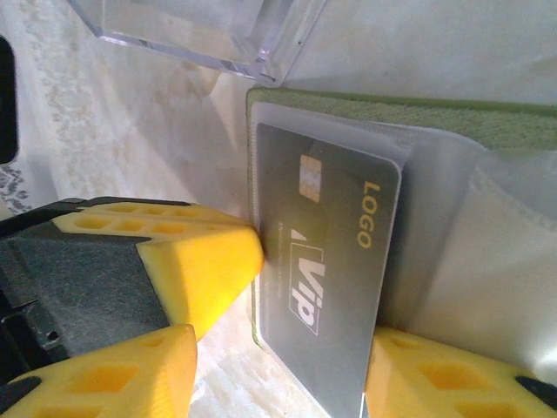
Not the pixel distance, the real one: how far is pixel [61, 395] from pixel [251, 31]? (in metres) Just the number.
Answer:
0.091
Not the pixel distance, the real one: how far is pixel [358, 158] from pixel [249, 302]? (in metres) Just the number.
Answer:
0.096
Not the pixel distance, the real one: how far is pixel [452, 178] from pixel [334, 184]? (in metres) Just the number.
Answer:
0.027
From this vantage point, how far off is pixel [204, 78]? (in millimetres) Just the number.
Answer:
133
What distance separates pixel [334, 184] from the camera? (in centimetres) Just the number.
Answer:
8.2
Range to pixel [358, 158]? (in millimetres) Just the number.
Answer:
75
